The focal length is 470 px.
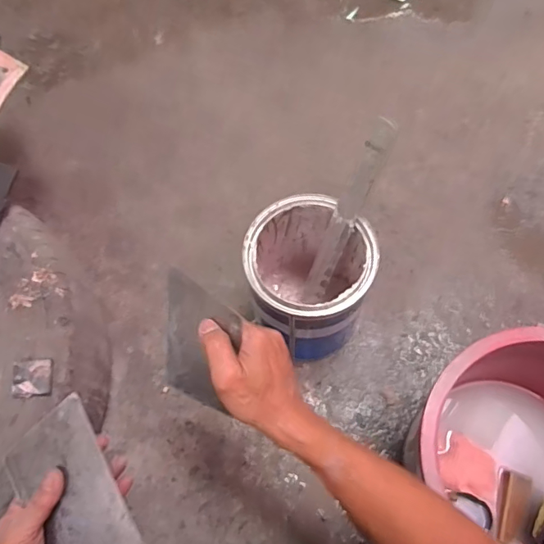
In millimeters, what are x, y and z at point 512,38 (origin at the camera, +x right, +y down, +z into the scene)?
(501, -482, 1028)

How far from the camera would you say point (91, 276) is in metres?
0.80

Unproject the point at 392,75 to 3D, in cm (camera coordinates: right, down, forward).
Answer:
(24.3, -39.2, 99.1)

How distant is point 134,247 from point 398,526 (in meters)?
0.64

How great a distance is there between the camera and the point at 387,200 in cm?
87.2

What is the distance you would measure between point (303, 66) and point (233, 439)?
0.75 meters

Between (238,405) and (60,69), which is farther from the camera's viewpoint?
(60,69)

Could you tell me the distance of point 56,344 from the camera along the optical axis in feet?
1.91

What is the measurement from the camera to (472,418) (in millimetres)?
662

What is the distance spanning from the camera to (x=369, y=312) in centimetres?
77.2

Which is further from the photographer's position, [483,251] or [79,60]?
[79,60]

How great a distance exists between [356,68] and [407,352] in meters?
0.61

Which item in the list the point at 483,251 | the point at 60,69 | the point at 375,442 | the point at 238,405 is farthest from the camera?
the point at 60,69

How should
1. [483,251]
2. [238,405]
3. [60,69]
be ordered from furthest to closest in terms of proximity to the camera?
[60,69], [483,251], [238,405]

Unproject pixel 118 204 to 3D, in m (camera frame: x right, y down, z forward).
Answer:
(-0.281, -0.120, 0.876)

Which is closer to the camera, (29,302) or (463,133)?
(29,302)

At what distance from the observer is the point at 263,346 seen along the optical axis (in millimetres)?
409

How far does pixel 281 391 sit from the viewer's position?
41.0 centimetres

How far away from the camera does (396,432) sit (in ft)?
2.24

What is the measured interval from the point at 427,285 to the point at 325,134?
14.56 inches

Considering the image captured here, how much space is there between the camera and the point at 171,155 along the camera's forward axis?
0.89m

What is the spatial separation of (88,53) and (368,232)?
2.662ft

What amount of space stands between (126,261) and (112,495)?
0.50 metres
